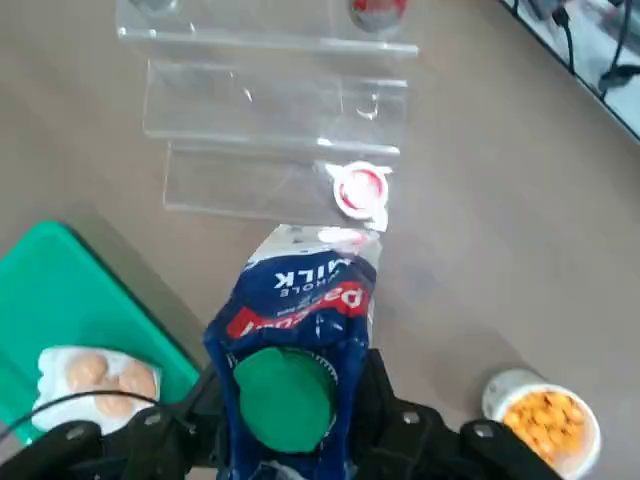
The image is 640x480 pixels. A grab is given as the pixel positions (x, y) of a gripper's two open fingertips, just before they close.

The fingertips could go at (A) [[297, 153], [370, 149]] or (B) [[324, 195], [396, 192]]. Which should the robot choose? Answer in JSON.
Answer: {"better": "B", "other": "misses"}

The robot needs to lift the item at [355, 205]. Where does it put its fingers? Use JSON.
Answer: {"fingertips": [[326, 192], [394, 192]]}

